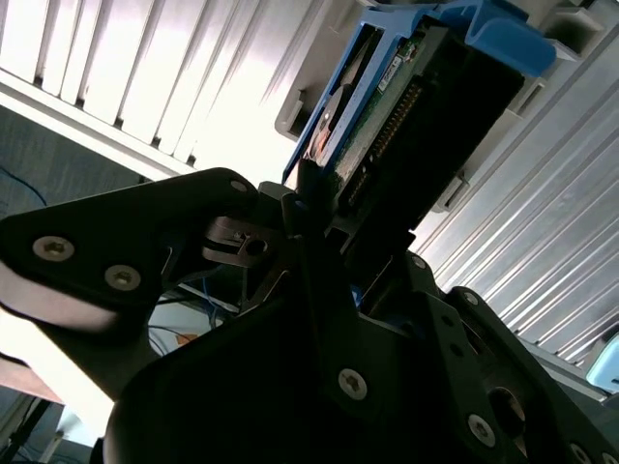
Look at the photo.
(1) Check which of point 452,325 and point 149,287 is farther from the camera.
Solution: point 452,325
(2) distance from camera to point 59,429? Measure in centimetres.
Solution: 182.8
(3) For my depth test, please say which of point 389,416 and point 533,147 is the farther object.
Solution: point 533,147
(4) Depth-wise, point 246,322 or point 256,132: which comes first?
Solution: point 246,322
